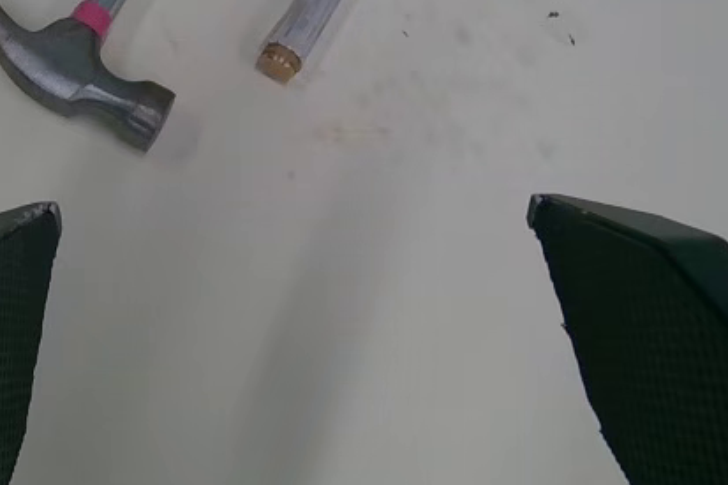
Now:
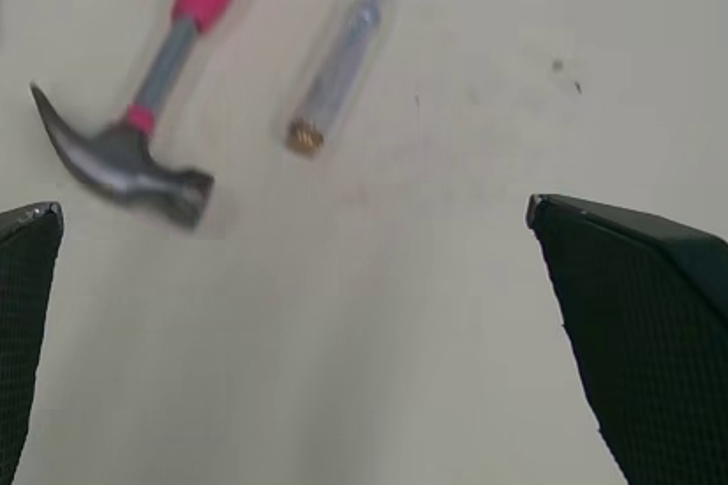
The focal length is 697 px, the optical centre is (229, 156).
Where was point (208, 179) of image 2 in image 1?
[168, 95]
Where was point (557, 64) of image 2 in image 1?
[553, 14]
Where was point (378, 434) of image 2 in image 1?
[332, 395]
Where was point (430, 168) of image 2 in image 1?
[412, 110]
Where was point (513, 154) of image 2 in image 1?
[500, 104]
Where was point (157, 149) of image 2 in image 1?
[111, 54]
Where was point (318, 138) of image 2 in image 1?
[295, 64]
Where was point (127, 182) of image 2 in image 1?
[73, 90]
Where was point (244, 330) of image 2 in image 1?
[194, 271]
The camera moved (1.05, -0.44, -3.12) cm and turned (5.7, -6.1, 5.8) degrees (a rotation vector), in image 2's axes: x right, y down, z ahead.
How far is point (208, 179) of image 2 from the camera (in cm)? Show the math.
Same point in image 1: (168, 95)
Lens distortion: small
Corrected for the turn = (168, 95) rotated by (-5.7, 6.1, -5.8) degrees = (240, 167)
Shift in x = 240 - 208 = 32 px
Pixels from centre = 240 - 229 = 11 px
Depth = (focal length × move right - pixels from centre × move ahead) / shift = (697 × 1.05 - 11 × (-3.12)) / 32 = (731.85 - (-34.32)) / 32 = 766.17 / 32 = 23.9 cm
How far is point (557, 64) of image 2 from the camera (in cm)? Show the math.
Same point in image 1: (553, 14)
Lens distortion: small
Corrected for the turn = (553, 14) rotated by (-5.7, 6.1, -5.8) degrees = (628, 42)
Shift in x = 628 - 557 = 71 px
Pixels from centre = 628 - 229 = 399 px
Depth = (focal length × move right - pixels from centre × move ahead) / shift = (697 × 1.05 - 399 × (-3.12)) / 71 = (731.85 - (-1244.88)) / 71 = 1976.73 / 71 = 27.8 cm
